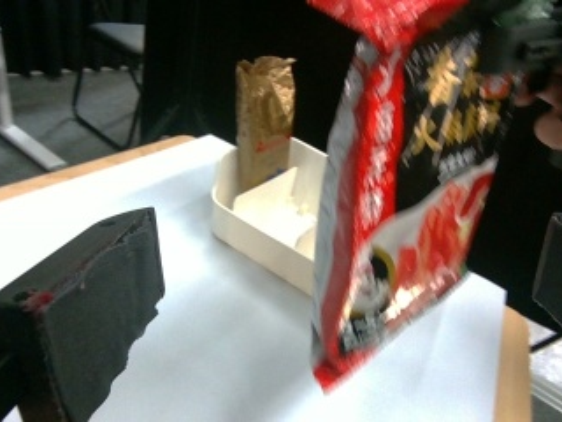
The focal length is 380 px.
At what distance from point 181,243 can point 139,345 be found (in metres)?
0.127

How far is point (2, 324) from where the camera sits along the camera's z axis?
0.182 ft

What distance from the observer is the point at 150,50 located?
138.7cm

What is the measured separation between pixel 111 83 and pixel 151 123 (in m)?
0.999

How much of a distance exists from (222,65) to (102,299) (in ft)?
4.091

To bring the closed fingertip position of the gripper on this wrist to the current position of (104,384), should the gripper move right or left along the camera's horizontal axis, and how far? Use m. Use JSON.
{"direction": "left", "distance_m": 0.050}

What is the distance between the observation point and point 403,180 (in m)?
0.179

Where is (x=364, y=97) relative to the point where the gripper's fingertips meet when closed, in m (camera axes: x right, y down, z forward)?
(0.012, -0.049, 0.026)

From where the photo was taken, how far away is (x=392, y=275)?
0.686 feet

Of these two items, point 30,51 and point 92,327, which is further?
point 30,51

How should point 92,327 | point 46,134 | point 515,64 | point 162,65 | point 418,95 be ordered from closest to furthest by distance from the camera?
point 92,327 < point 418,95 < point 515,64 < point 162,65 < point 46,134

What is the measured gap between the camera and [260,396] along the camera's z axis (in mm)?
293

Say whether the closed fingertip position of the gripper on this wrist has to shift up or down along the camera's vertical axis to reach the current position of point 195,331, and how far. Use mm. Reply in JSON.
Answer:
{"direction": "down", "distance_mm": 94}

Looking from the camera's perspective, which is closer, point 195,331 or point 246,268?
point 195,331

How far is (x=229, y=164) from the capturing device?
414mm

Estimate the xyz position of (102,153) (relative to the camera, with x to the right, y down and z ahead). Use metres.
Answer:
(-0.753, -0.243, 1.683)

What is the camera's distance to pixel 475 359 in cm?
37.0

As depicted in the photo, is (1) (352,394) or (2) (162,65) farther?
(2) (162,65)

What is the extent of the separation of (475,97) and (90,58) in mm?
2612

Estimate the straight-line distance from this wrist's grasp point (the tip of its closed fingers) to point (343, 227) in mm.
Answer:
57

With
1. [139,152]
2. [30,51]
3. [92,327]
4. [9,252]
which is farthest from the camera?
[30,51]

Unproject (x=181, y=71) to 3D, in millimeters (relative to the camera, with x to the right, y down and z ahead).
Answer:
(-333, -473, 1321)

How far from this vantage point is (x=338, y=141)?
0.152 meters

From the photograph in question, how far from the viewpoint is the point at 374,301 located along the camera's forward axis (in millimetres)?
208

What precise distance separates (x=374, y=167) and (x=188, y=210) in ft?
1.109

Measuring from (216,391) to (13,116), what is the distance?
1.917 meters

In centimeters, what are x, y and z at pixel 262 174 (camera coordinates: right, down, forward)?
(-2.0, -4.1, 43.4)
